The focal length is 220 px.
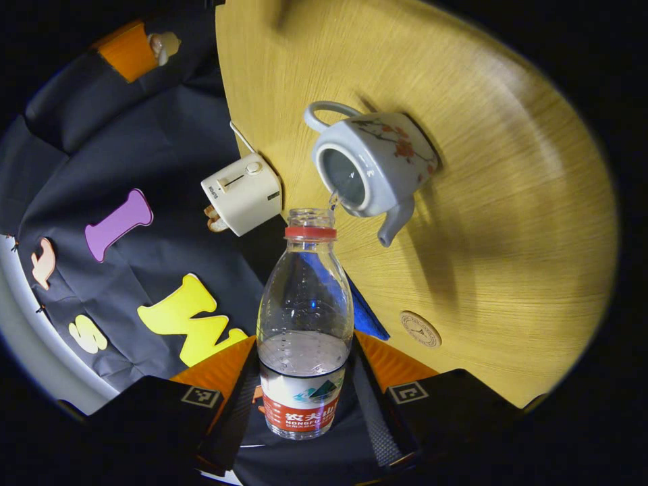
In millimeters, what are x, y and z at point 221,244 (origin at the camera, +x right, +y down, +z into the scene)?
(-275, 3, 525)

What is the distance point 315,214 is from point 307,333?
0.231 ft

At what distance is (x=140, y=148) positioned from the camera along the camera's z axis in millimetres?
418

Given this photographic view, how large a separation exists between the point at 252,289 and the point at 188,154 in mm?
502

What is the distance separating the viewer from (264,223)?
56.8 centimetres

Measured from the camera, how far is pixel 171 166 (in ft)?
1.603

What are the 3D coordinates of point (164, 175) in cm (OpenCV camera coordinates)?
(-47.5, -23.5, 48.2)

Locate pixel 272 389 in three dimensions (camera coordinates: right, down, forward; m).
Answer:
(-0.029, 0.100, 0.097)

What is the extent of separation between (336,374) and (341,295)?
0.181 feet

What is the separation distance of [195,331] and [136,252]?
0.319 meters

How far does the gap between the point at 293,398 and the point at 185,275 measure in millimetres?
539

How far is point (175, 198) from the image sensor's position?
491mm

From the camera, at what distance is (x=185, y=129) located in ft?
1.522

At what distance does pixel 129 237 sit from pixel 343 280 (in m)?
0.650

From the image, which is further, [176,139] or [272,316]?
[176,139]

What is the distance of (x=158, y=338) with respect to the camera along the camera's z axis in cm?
45.5

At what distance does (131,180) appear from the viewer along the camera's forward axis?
43.9 centimetres

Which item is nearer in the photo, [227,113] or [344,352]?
[344,352]

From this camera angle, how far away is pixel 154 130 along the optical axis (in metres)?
0.416

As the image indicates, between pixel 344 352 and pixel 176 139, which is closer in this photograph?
pixel 344 352

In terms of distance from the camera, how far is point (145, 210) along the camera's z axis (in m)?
0.442
